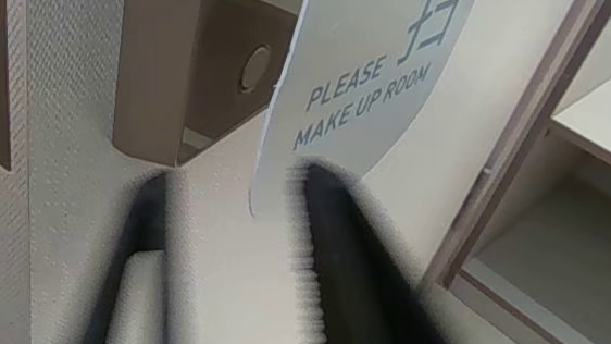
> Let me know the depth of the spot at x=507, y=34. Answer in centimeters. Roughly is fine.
About 77 centimeters.
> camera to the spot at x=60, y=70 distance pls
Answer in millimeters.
About 160 millimeters.
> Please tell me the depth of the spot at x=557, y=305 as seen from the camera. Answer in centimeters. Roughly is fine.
About 132 centimeters.
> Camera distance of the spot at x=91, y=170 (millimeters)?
About 198 millimeters.
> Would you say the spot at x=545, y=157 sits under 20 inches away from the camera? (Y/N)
N.
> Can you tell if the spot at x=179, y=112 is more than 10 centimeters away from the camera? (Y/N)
Y.
